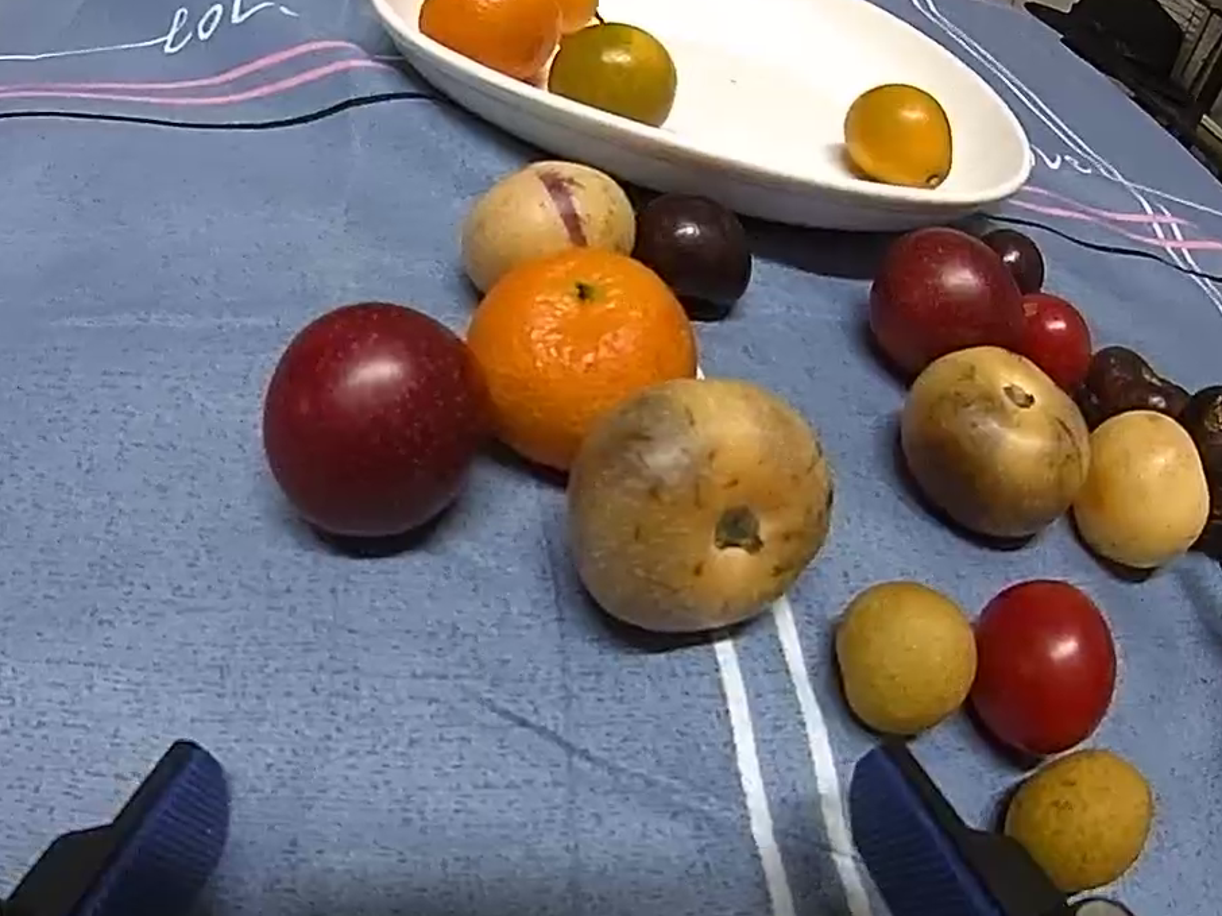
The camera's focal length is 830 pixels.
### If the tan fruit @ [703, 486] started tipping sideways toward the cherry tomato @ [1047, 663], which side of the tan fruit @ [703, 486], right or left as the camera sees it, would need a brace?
right

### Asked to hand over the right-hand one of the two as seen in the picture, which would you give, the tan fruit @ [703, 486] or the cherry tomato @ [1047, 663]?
the cherry tomato

